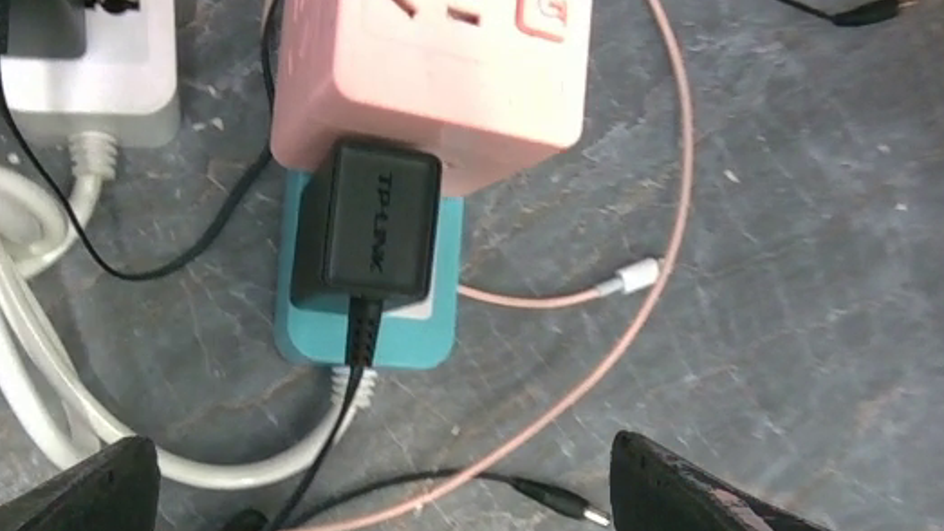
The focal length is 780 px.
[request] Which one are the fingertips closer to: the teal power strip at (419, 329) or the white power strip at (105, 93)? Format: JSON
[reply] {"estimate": "teal power strip"}
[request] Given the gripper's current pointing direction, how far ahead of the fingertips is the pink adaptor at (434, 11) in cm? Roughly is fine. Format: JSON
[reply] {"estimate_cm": 8}
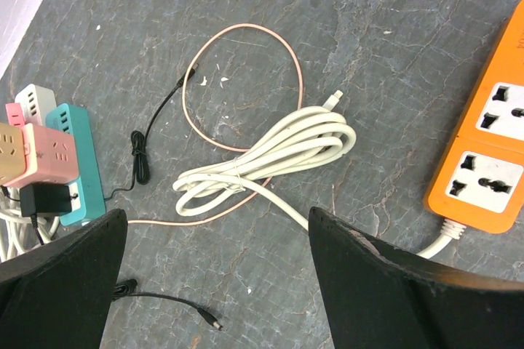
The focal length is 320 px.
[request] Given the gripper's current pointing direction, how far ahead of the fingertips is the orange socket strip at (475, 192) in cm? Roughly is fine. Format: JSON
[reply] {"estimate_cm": 4}
